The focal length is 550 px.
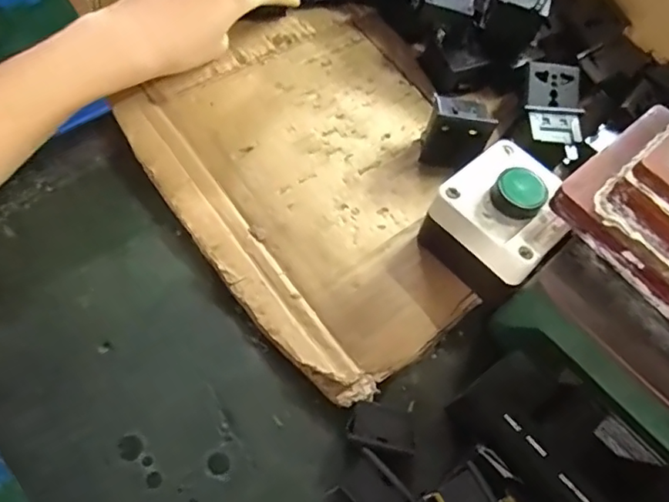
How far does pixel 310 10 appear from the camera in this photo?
16.74 inches

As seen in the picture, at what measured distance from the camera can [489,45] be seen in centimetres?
39.6

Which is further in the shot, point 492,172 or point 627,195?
point 492,172

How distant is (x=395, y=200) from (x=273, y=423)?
6.37 inches

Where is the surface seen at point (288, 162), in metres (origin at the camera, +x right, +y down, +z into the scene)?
(-0.030, -0.058, 0.367)

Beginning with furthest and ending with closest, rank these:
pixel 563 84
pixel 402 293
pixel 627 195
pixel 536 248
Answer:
1. pixel 563 84
2. pixel 402 293
3. pixel 536 248
4. pixel 627 195

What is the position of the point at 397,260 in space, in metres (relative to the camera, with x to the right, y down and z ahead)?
(0.039, 0.006, 0.348)

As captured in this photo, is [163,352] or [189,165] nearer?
[163,352]

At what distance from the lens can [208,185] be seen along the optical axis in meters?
0.347

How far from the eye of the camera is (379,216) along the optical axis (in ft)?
1.184

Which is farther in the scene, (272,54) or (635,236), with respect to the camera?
(272,54)

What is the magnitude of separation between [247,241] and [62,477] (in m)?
0.156

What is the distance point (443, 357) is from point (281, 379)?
9.6 cm

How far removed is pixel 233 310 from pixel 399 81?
21.5 centimetres

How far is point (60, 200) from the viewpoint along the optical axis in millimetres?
337

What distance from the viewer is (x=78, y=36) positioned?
315 millimetres

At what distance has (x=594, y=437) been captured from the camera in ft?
0.920

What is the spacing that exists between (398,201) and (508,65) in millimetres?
142

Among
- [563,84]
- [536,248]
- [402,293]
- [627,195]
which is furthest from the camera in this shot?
[563,84]

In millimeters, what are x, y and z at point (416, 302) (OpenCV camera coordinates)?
(49, 31, 332)

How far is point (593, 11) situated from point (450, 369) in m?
0.296

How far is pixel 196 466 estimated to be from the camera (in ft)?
0.913

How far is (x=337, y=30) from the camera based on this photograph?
0.427 metres
